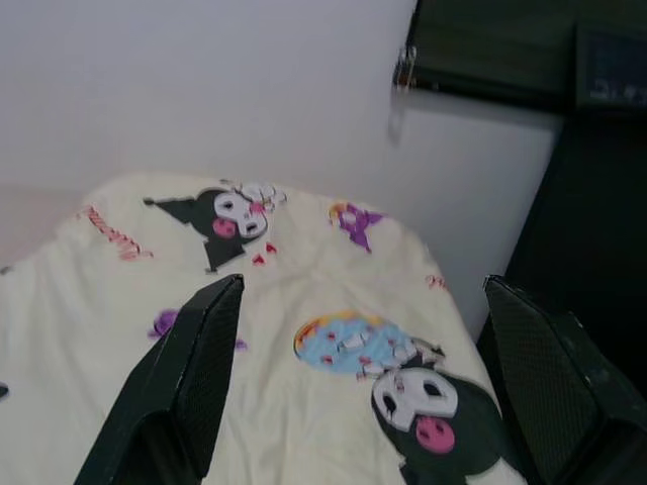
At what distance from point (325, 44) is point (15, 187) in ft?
2.25

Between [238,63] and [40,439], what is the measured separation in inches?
26.55

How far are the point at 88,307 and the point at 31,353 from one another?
8.2 cm

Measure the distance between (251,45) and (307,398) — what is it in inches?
25.53

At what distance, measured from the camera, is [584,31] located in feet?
2.62

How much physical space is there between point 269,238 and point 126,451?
649 millimetres

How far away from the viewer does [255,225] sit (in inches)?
28.46

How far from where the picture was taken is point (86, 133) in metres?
0.82

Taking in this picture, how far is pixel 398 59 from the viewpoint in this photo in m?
0.80

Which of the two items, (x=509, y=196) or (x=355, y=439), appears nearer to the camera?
(x=355, y=439)

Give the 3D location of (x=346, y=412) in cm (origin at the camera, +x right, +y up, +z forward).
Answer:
(2.4, -17.8, 41.9)

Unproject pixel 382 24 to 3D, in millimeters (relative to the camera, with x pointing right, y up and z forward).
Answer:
(113, 403, 780)

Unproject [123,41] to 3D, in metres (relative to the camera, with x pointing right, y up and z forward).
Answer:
(-0.374, 0.368, 0.775)

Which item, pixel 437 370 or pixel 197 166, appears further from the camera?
pixel 197 166

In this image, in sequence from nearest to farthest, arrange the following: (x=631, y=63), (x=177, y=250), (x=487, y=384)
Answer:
(x=487, y=384) → (x=177, y=250) → (x=631, y=63)

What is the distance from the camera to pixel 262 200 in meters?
0.78

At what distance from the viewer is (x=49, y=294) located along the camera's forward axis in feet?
1.62

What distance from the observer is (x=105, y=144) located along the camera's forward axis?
0.82m

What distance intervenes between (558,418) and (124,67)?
899 millimetres

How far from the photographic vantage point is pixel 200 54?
0.78m

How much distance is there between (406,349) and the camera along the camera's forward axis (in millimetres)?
517

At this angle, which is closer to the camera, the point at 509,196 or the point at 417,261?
the point at 417,261

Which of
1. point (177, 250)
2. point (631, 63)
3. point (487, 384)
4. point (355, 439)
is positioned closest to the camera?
point (355, 439)
